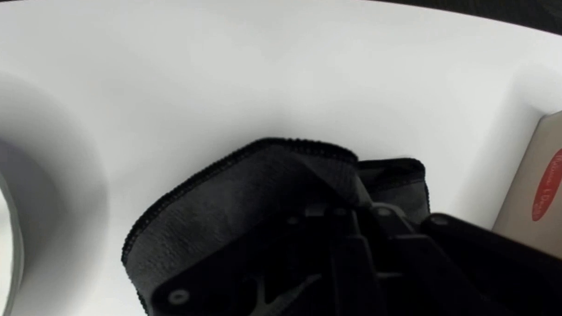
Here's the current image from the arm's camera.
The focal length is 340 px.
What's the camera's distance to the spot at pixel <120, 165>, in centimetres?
Around 21.4 cm.
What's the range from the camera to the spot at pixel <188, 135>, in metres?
Around 0.225 m.
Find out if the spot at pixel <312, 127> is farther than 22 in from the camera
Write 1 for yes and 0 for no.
0
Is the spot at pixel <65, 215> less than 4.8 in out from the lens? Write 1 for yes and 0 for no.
0
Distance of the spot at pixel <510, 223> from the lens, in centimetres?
Around 22.6 cm.
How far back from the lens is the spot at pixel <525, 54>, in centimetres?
Around 27.6 cm.
